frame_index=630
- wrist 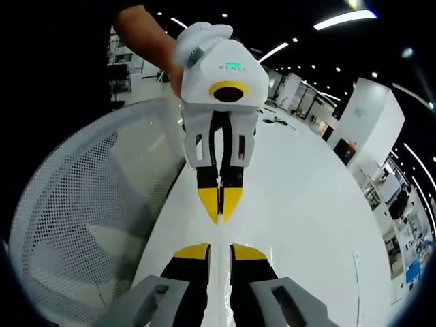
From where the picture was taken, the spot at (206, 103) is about 12.2 cm away.
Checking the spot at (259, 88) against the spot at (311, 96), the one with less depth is the spot at (259, 88).
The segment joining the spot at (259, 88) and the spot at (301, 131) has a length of 126.8 cm.
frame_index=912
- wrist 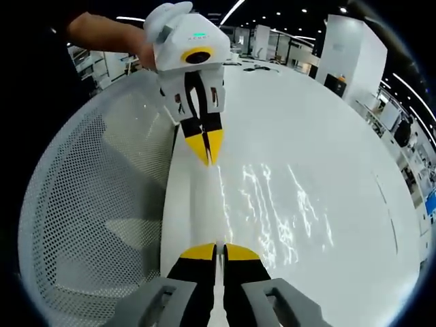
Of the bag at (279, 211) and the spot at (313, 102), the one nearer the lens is the bag at (279, 211).
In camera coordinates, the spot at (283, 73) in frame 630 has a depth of 450.2 cm.
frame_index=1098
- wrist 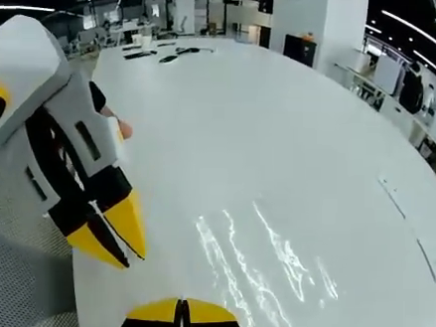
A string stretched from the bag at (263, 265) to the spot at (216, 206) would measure 9.8 cm.
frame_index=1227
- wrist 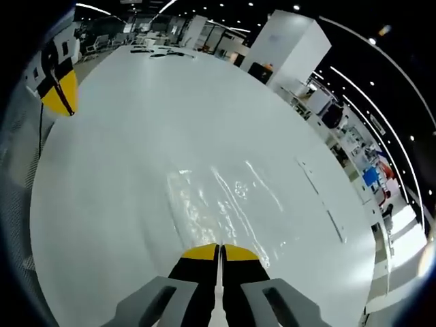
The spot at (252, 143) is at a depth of 32.3 cm.
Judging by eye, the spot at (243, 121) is 37.3 cm from the camera.
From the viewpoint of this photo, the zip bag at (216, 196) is 19.8 cm away.
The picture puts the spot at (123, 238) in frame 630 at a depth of 16.3 cm.
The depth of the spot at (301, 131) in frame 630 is 109.2 cm.
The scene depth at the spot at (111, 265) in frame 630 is 12.3 cm.
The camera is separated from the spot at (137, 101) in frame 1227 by 25.0 cm.
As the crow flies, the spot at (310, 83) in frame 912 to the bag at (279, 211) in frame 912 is 119.5 cm.
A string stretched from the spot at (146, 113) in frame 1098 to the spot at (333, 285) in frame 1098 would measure 46.1 cm.
